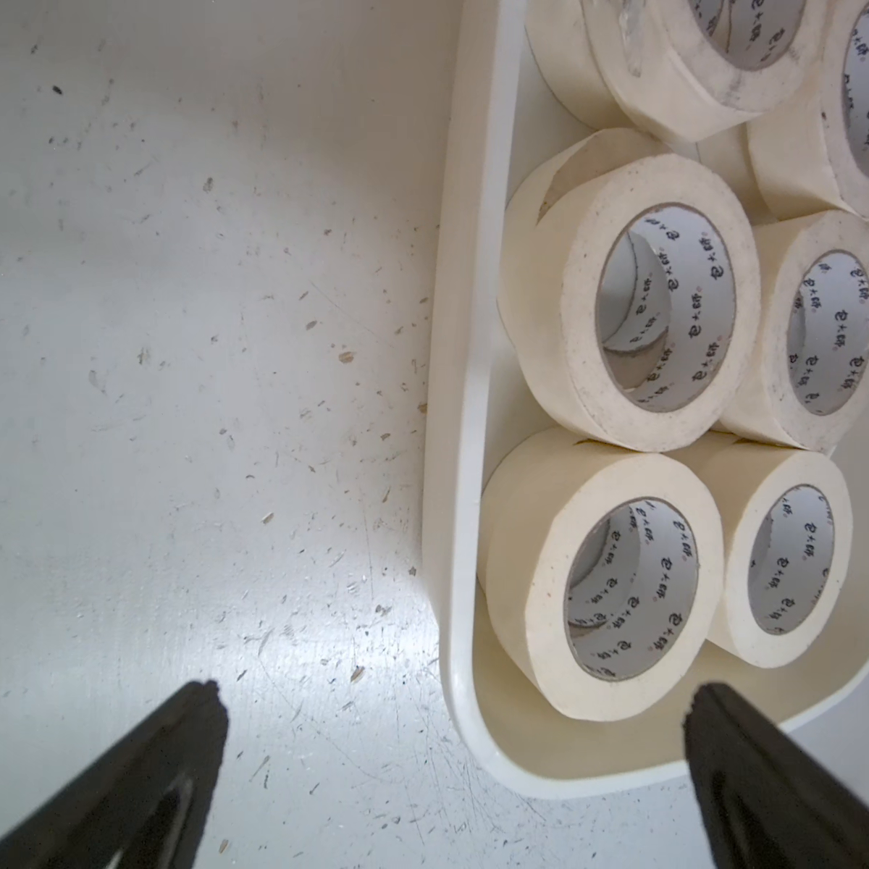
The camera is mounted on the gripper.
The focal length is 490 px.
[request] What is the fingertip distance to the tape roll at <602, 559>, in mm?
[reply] About 223 mm.
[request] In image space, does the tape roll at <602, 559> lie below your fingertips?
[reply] No.
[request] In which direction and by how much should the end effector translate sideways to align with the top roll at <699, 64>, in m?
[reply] Right 0.10 m.
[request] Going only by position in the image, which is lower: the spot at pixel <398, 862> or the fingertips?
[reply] The spot at pixel <398, 862>.
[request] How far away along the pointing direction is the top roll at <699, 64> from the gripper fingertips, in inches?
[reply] About 7 in.
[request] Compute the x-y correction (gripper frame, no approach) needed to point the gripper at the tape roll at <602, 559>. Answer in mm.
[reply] Right 89 mm, down 112 mm.
